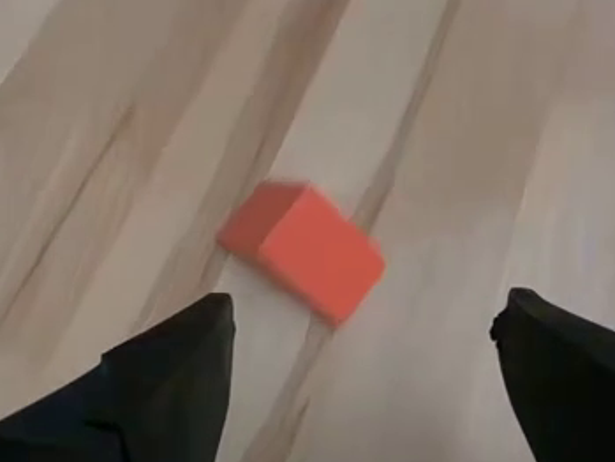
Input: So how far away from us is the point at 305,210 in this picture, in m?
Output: 0.186
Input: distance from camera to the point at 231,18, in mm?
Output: 262
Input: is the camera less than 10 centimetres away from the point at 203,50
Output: No
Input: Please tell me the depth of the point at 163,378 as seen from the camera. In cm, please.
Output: 7.1
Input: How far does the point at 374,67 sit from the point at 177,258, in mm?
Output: 112
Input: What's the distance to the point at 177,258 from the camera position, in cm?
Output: 21.7
